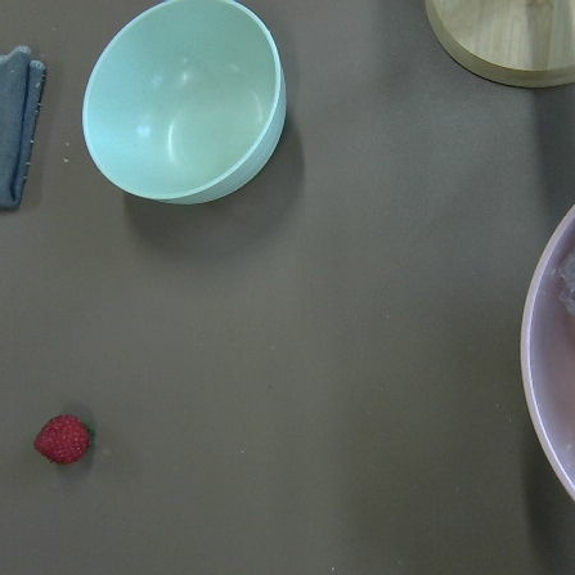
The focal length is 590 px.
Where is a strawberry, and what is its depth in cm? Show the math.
Position in the image: (63, 440)
Endpoints: (47, 423), (80, 457)
Span in pixels = √((80 − 47)² + (457 − 423)²) = 47 px
Physical span ≈ 3.0 cm
Depth = focal length × physical span / span in pixels = 590 × 3.0 / 47 = 37.7 cm
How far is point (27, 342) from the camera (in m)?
0.429
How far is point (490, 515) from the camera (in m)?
0.333
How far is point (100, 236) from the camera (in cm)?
42.8
